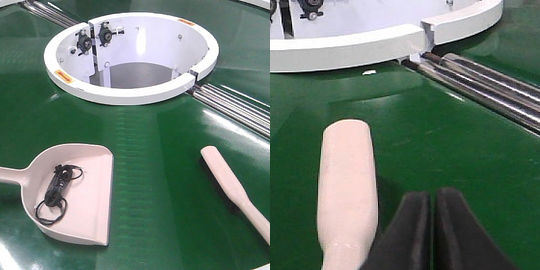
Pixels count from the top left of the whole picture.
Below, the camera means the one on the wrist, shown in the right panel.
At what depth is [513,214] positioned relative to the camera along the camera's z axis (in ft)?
1.274

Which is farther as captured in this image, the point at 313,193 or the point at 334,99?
the point at 334,99

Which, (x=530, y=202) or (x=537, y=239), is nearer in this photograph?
(x=537, y=239)

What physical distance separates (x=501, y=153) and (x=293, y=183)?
197 mm

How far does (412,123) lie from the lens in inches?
20.86

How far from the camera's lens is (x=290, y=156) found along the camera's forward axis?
479 millimetres

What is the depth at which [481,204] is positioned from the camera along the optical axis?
402 millimetres

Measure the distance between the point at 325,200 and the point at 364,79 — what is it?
0.333 m

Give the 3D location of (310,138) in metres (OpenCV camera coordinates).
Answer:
(-0.100, 0.003, 0.512)

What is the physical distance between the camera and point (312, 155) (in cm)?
48.2

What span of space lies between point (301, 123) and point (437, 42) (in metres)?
0.274

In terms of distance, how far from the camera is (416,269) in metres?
0.086

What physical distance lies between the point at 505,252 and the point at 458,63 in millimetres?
370

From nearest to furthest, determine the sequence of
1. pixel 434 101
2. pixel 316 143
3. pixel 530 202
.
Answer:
pixel 530 202 → pixel 316 143 → pixel 434 101

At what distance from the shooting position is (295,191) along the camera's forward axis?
0.429m

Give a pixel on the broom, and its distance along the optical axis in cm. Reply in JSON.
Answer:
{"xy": [346, 199], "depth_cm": 33.7}

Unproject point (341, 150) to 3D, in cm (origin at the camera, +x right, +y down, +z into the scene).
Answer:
(-5.1, 1.2, 39.2)

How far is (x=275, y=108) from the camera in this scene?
0.568m
